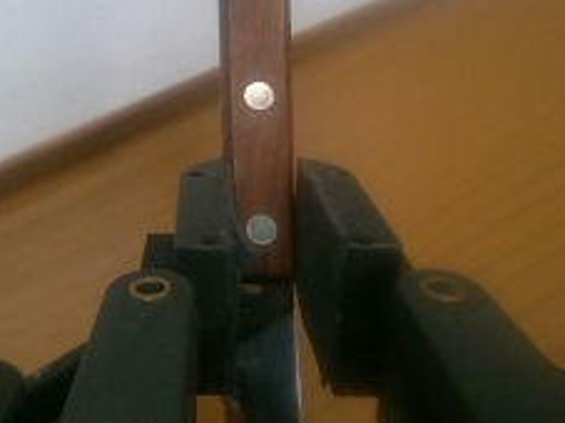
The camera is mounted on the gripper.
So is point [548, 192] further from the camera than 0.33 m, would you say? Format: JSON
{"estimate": false}
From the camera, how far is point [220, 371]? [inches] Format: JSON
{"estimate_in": 3.2}
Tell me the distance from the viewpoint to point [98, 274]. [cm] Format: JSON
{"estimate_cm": 14.5}
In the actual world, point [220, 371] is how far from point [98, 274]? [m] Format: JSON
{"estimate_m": 0.076}
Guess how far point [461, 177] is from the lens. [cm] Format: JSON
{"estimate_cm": 19.6}
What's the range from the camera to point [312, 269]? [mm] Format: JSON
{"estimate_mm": 92}
